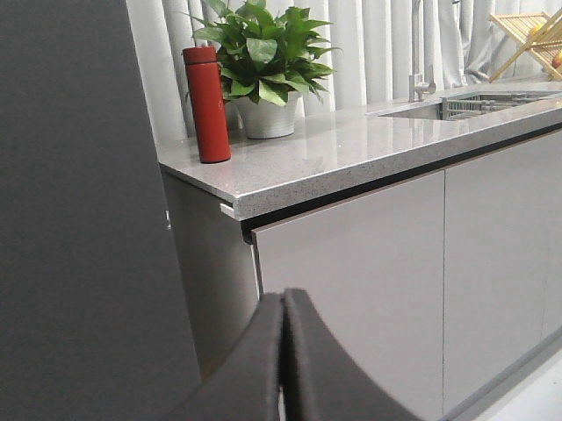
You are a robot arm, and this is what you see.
Q: What would you say the width of the red bottle at x=206, y=105 is in millimetres? Digits only.
A: 61
Q: How long is the red bottle at x=206, y=105, measured along its longest visible side in millimetres? Digits only.
A: 224
Q: Now find how far the potted plant at x=264, y=61 is from the door at x=80, y=220. Give it in millimetres. Digits only.
A: 568
